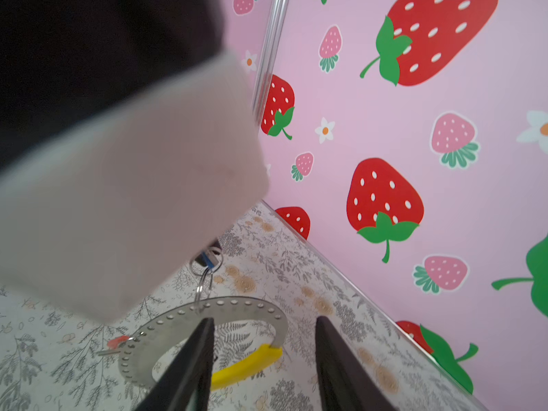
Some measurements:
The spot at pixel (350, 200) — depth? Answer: Around 592 millimeters.
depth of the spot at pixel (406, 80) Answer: I'd estimate 474 millimeters.
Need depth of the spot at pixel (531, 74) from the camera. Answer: It's roughly 356 millimeters from the lens.
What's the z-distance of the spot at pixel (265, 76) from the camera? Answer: About 737 millimeters from the camera.
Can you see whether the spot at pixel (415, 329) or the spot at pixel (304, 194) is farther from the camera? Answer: The spot at pixel (304, 194), by depth.
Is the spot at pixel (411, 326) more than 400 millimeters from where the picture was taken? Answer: Yes.
